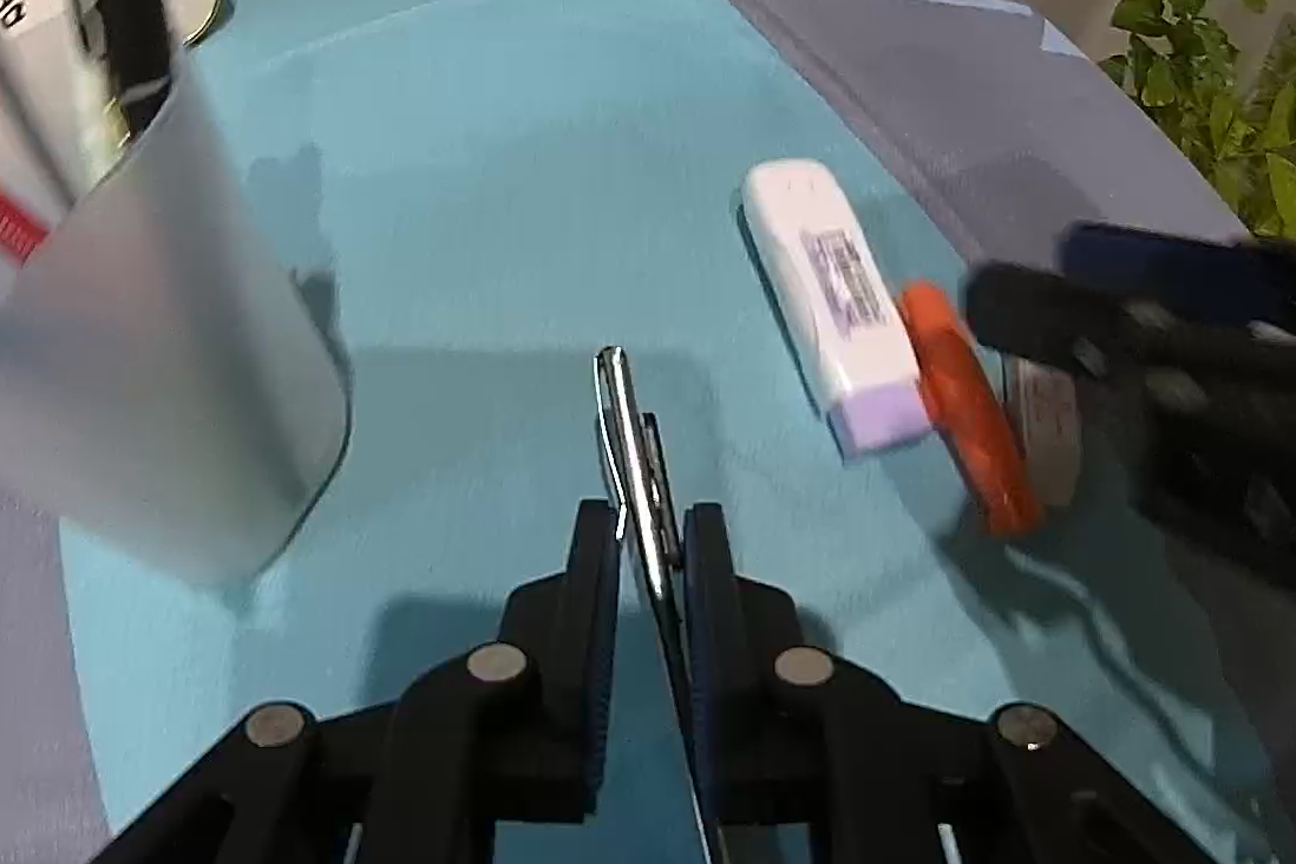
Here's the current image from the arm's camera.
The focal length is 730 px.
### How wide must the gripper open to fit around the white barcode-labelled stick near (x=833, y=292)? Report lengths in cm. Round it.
3

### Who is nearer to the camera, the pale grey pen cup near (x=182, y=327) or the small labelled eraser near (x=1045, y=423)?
pale grey pen cup

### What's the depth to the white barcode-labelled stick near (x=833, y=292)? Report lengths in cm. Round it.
16

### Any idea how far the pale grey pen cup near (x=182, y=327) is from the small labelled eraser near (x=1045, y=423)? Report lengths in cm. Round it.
17

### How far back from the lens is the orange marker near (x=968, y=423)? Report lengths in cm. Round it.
15

